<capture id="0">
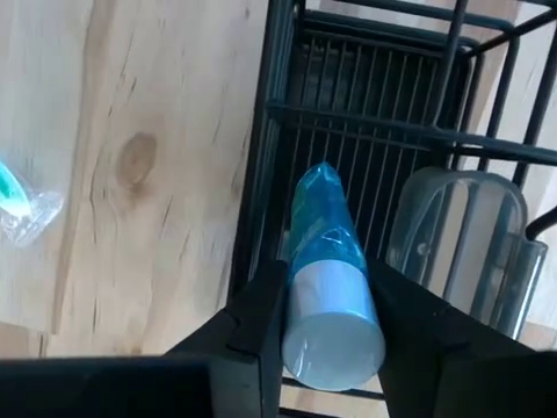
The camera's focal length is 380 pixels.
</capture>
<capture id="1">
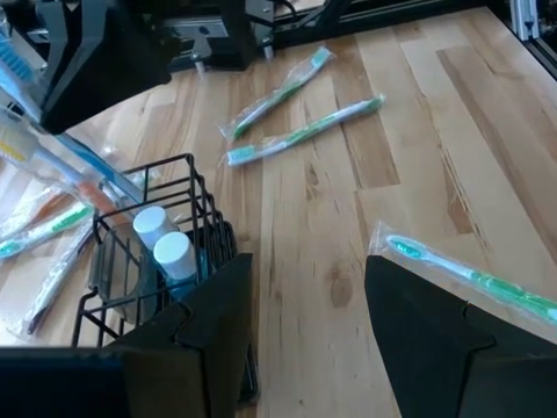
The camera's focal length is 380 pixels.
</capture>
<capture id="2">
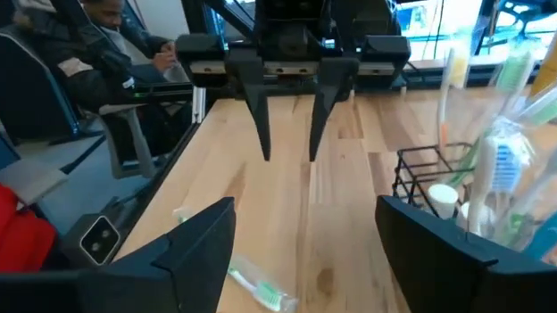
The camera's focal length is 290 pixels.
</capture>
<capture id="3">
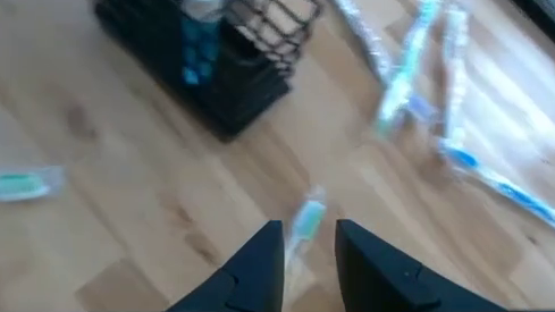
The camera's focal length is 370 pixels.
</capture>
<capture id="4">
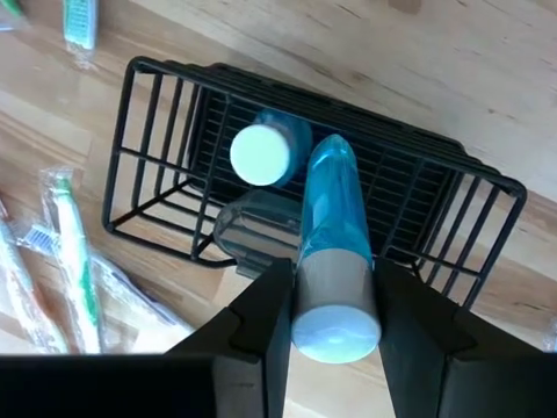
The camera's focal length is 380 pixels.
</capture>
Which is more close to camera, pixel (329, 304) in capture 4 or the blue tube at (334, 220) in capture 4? pixel (329, 304) in capture 4
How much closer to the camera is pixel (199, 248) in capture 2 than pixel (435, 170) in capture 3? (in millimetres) 263
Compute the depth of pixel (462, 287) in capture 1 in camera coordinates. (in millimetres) 273
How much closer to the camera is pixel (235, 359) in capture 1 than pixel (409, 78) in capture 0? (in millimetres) 84
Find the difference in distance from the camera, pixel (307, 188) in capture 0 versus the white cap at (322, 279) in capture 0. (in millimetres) 54
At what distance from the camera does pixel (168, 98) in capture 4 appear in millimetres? 240
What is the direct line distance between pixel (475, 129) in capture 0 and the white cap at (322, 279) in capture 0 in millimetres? 130
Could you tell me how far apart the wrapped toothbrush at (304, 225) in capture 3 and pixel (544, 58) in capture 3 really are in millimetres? 362
